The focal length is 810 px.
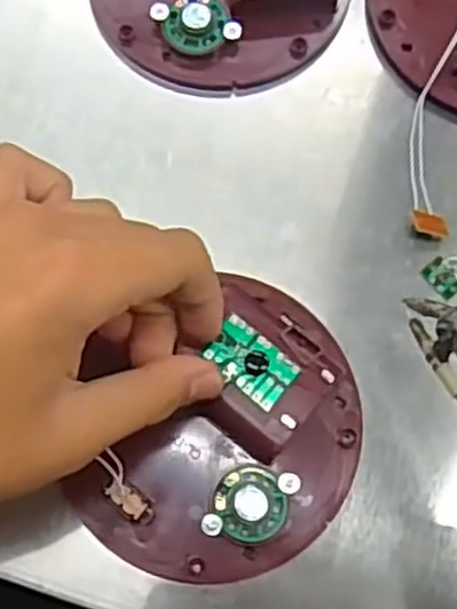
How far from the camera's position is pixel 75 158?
360 millimetres

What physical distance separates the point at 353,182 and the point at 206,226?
0.223 ft

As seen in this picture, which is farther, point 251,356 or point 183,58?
point 183,58

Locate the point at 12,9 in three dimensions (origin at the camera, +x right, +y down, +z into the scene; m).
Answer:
(-0.101, -0.137, 0.376)

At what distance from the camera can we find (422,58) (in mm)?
370

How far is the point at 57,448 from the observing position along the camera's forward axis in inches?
9.93

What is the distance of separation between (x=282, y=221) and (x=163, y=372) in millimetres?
105

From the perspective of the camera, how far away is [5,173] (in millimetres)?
285

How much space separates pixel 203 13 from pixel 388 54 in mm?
86

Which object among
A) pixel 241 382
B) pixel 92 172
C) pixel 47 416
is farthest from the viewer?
pixel 92 172

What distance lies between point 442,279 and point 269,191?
8.3cm

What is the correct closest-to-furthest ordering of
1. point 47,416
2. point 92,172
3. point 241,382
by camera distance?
point 47,416
point 241,382
point 92,172

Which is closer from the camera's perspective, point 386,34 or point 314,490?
point 314,490

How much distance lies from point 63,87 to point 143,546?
206 millimetres

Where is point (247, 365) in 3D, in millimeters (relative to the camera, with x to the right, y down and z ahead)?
(7, 24, 313)

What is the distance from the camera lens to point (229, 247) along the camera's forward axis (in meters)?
0.35

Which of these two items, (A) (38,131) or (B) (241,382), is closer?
(B) (241,382)

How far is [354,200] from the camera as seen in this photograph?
0.36m

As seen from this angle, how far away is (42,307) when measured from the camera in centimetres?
22.7

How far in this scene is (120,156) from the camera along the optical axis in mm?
359

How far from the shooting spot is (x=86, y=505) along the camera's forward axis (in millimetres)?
315

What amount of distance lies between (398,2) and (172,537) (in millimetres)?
258

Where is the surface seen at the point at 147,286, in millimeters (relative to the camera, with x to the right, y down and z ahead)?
(-26, -5, 253)
